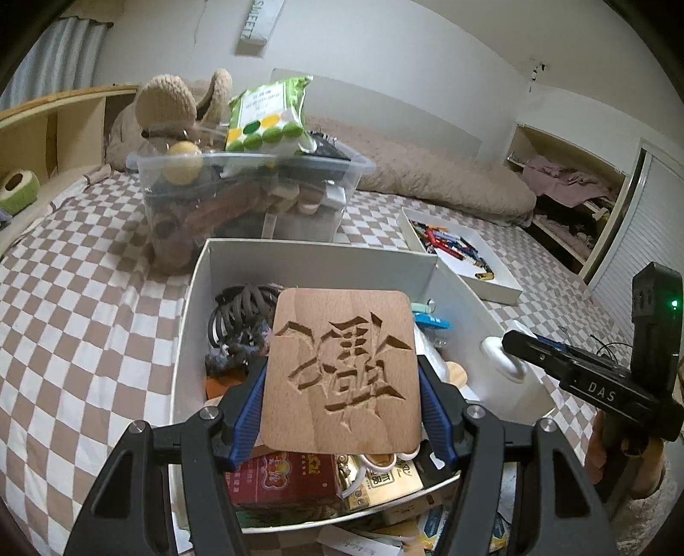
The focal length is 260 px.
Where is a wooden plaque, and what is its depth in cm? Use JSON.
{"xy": [342, 368], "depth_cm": 10.1}
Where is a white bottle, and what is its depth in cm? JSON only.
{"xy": [502, 357], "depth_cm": 17.3}
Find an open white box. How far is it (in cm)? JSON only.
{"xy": [308, 257], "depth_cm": 29.7}
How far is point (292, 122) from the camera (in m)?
0.266
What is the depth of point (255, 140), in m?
0.271
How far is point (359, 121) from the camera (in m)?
0.984
